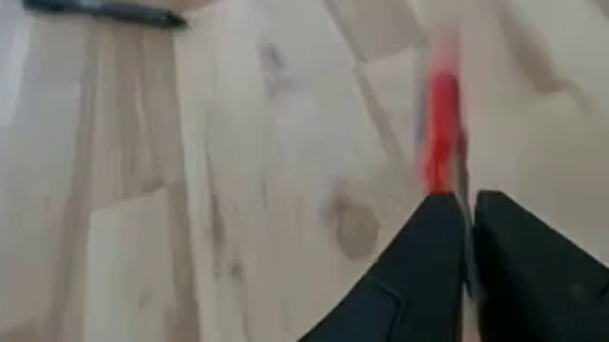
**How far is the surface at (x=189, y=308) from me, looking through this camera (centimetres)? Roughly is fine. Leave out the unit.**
28

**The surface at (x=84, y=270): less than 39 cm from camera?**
Yes

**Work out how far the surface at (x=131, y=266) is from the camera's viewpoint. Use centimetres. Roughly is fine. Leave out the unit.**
31

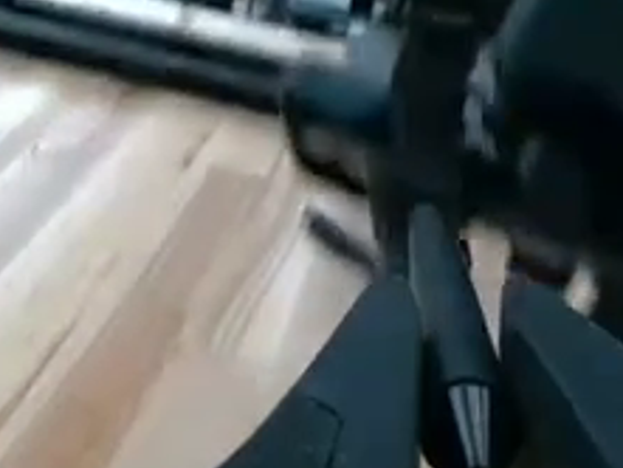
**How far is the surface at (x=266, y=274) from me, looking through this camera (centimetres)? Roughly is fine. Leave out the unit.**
48

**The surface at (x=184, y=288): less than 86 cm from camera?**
Yes

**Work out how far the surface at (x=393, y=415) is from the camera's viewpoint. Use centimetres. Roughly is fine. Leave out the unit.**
7

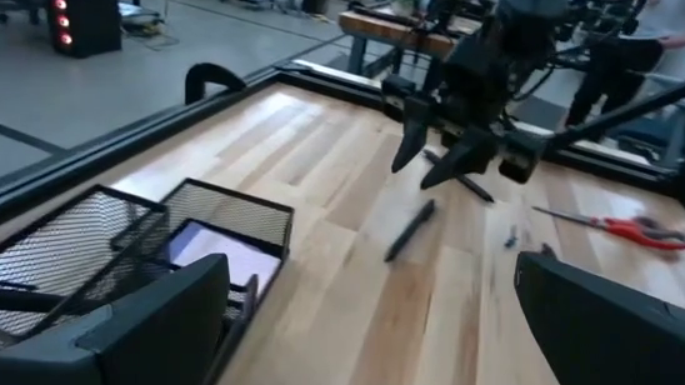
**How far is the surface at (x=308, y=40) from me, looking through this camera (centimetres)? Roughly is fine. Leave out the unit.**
479

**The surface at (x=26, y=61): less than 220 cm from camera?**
No

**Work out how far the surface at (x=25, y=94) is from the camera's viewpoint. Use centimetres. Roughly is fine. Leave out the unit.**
258

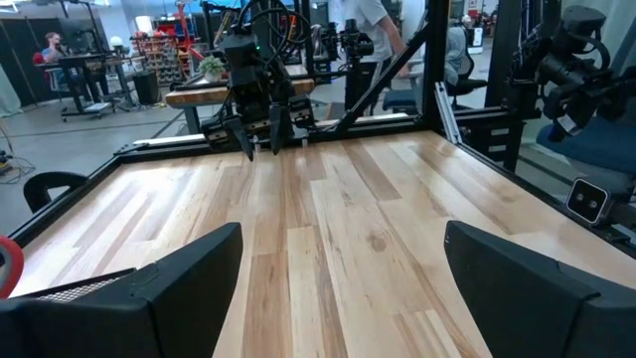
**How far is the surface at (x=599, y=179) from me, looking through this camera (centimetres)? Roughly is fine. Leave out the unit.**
38

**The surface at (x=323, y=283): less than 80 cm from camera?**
Yes

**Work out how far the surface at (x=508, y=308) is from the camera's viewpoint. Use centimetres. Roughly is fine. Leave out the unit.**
8

